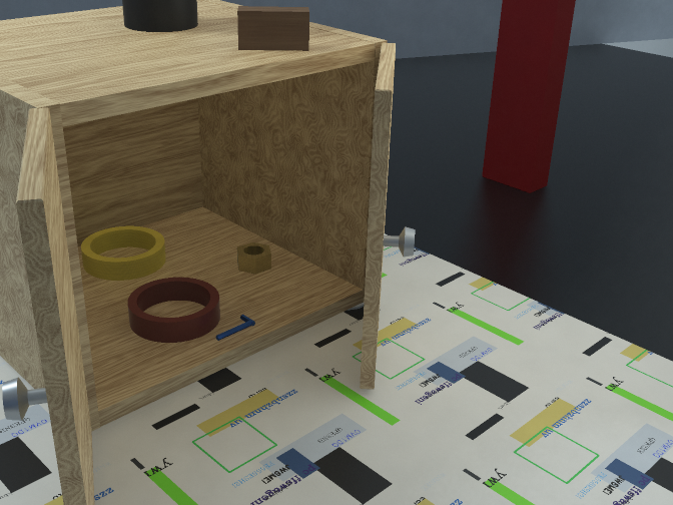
### Please report the distance between the lens and the nut seen at (x=253, y=258).
953 mm

### Please report the distance between the lens and the block seen at (x=273, y=28).
762 mm

### Please report the distance between the lens and the hex key seen at (x=237, y=328).
846 mm

